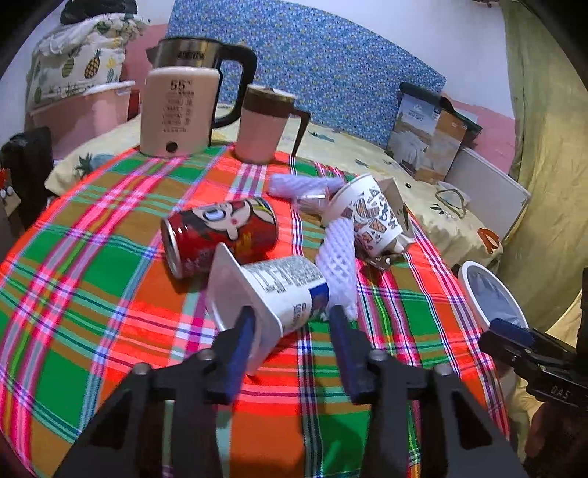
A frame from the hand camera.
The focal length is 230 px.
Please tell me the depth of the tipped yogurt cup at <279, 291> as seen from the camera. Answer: roughly 11.8 centimetres
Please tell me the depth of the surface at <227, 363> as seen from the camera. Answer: roughly 7.3 centimetres
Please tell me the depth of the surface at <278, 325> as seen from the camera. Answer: roughly 9.4 centimetres
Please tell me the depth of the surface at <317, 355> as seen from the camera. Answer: roughly 14.7 centimetres
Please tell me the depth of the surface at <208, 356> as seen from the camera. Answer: roughly 7.4 centimetres
